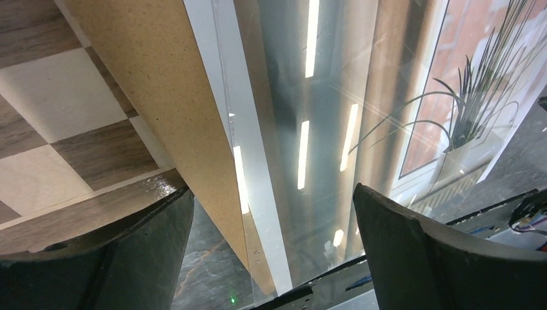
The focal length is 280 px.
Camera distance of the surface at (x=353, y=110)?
16.9 centimeters
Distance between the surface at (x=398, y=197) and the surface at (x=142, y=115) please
24.7 centimeters
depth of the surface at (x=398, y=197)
27.6 centimeters
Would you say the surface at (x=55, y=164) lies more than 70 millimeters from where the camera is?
yes
